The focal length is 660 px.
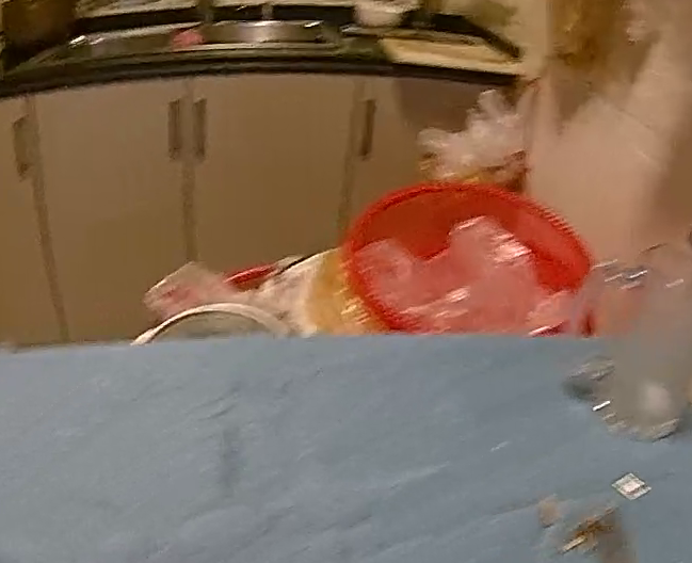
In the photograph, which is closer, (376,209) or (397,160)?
(376,209)

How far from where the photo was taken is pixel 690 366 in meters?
0.475

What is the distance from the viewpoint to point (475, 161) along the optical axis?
1.257 meters

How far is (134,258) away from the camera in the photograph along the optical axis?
1566 mm

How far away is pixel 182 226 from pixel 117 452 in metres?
1.128

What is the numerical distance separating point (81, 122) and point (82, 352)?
0.990m

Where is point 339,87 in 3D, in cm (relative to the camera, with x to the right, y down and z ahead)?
(-3.0, -42.5, 139.7)

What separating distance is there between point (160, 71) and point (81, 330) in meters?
0.698

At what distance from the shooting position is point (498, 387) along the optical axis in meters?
0.548

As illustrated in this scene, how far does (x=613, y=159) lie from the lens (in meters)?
0.962

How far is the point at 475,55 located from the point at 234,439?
120.9 cm

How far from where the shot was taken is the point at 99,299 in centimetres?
160.9

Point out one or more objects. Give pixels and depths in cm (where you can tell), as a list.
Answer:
- counter (76, 69): 133.2 cm
- red basket (470, 262): 80.4 cm
- blue table (129, 539): 39.1 cm
- clear glass cup (650, 358)

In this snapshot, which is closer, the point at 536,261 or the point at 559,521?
the point at 559,521

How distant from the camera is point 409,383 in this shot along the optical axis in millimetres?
545

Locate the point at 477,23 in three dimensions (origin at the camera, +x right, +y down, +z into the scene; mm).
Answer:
(318, -736, 1718)

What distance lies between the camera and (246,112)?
1409mm

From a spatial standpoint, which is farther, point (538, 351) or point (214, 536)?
point (538, 351)
